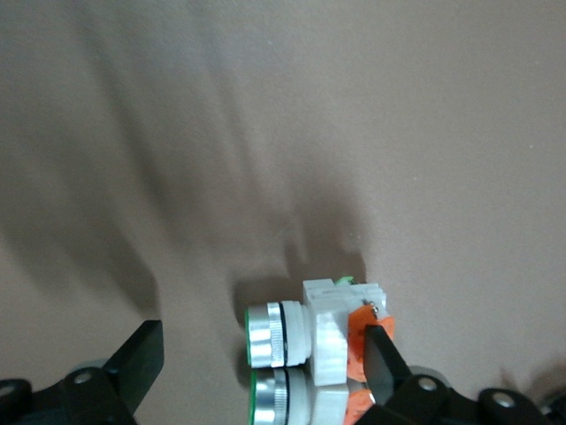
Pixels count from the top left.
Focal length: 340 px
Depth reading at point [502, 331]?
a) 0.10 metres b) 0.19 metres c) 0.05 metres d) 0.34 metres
b
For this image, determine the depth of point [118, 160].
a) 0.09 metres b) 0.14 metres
b
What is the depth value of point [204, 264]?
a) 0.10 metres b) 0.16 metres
b
